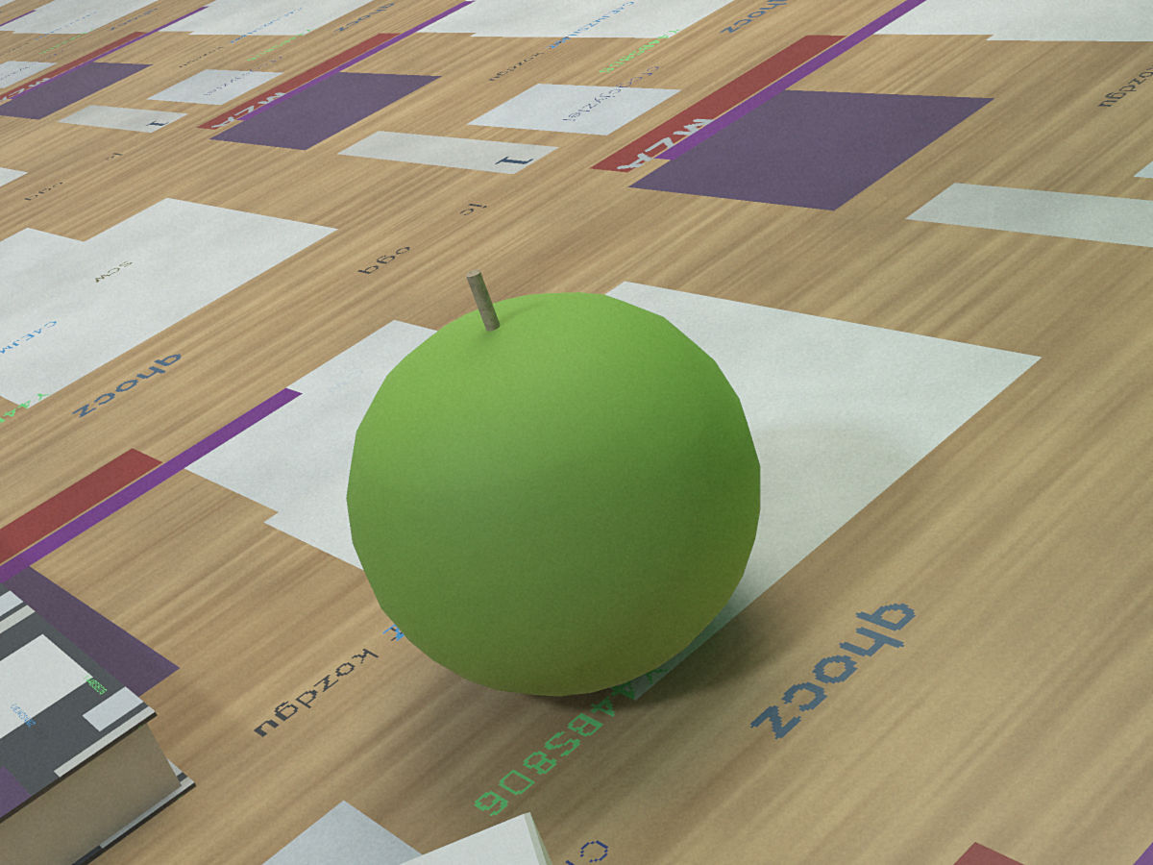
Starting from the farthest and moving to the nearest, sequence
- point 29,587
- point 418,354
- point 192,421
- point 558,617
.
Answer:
point 192,421, point 29,587, point 418,354, point 558,617

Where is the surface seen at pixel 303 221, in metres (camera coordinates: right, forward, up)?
(-0.097, 0.571, 0.075)

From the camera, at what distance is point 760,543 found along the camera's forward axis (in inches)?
12.21

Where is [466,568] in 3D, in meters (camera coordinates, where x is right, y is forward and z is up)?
(-0.017, 0.252, -0.021)

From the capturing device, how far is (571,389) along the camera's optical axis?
25.3cm

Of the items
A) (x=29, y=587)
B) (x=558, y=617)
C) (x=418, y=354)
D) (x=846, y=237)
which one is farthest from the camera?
(x=846, y=237)

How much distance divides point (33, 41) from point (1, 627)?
2.805 feet

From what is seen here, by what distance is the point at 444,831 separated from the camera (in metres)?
0.27

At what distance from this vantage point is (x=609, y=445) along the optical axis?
250 mm

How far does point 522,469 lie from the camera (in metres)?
0.25

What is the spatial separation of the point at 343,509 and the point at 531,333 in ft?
0.41

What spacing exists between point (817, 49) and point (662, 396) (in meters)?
0.34

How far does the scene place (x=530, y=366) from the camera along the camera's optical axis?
256mm

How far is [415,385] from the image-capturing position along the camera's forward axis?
0.26 metres

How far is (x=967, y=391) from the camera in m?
0.34

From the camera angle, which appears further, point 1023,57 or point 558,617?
point 1023,57

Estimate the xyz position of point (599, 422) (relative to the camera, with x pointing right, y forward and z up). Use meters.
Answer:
(0.004, 0.251, 0.002)

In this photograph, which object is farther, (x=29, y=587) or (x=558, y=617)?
(x=29, y=587)

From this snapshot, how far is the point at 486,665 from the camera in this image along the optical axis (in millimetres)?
264

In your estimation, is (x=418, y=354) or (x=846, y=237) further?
(x=846, y=237)

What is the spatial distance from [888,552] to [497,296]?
19.0cm

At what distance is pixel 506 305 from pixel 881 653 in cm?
8.7

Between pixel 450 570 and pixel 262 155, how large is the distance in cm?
44.6
